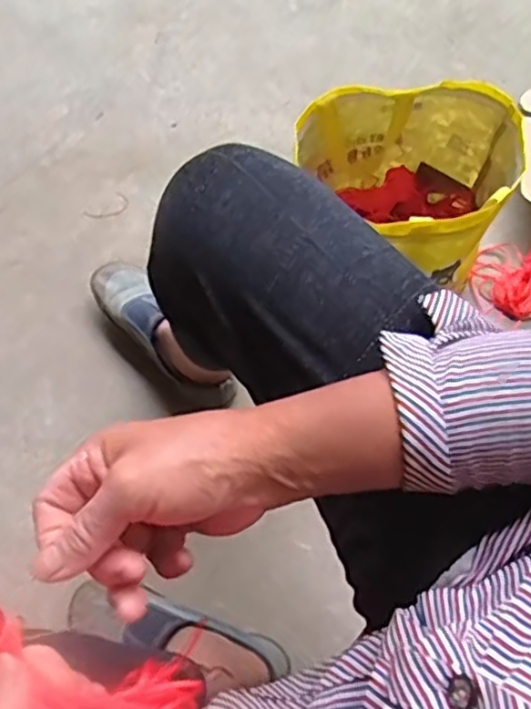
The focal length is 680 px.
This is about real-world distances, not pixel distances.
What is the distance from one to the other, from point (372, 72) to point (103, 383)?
2.161 feet

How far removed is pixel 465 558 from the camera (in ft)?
1.31

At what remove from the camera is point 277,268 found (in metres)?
0.42

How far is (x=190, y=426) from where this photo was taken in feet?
1.14

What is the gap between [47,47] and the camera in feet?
3.46

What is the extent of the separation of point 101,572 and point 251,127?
87.8 centimetres

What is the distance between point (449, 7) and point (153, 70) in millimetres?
503

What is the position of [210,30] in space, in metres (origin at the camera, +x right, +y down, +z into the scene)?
(-0.093, -0.552, 1.126)

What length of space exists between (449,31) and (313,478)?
976mm

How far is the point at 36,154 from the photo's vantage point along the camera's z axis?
1.01 m

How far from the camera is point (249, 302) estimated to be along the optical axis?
424 mm

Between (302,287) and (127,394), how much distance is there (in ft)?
1.71

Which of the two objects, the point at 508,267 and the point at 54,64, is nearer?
the point at 508,267

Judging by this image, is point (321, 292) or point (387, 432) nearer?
point (387, 432)

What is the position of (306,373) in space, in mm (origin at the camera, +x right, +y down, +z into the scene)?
(26, 11, 423)

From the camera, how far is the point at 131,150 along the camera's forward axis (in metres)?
0.99

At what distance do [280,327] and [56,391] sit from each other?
1.789ft

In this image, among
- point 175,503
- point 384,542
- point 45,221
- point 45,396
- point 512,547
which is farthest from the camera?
point 45,221

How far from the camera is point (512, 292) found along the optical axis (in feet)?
2.91

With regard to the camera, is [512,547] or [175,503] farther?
[512,547]

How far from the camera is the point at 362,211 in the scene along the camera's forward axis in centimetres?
93.4

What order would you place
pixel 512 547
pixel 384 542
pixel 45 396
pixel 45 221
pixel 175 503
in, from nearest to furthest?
pixel 175 503, pixel 512 547, pixel 384 542, pixel 45 396, pixel 45 221

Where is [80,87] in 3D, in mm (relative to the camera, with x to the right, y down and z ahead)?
(-282, -409, 1026)
